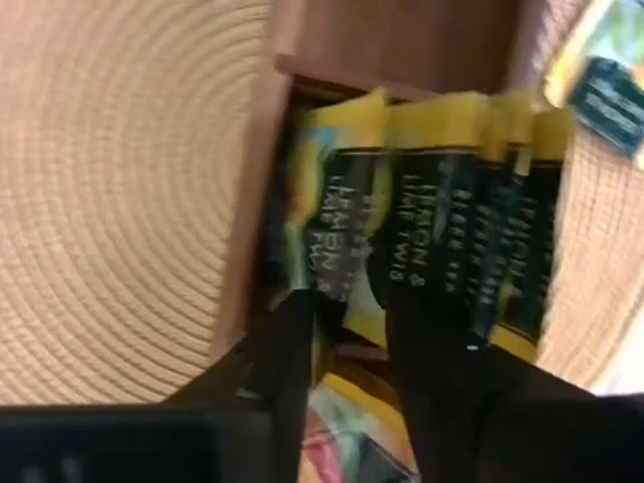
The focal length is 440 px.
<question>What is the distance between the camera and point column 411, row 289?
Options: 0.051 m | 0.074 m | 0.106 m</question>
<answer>0.106 m</answer>
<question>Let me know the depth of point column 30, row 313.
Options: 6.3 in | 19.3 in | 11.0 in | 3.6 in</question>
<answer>6.3 in</answer>
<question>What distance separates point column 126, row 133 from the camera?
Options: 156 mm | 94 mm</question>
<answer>156 mm</answer>
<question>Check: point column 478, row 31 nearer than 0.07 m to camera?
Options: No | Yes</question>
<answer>No</answer>
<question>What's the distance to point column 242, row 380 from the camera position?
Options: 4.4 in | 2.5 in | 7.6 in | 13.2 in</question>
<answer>2.5 in</answer>
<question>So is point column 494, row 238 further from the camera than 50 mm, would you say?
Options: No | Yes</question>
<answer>Yes</answer>
